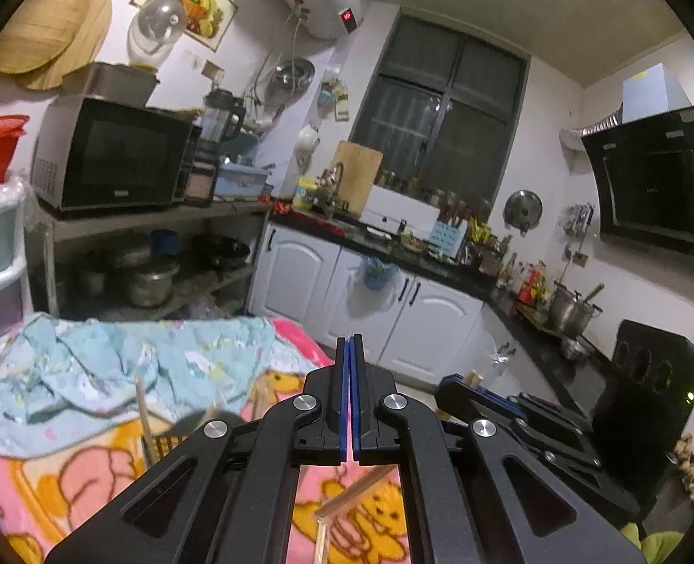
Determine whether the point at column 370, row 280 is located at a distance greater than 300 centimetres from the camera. Nope
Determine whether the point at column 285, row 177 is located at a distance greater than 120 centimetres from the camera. Yep
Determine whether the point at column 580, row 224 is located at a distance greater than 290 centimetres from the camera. Nope
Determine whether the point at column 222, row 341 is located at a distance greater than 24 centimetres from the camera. Yep
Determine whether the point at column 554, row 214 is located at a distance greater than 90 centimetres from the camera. Yep
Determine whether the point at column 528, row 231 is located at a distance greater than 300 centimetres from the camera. Nope
